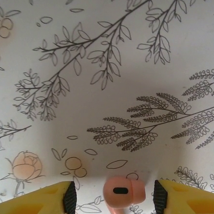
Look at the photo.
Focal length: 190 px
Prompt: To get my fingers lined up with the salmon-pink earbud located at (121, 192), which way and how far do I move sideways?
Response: Right by 0.3 cm.

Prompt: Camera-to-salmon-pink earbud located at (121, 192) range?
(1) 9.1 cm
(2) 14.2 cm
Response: (1)

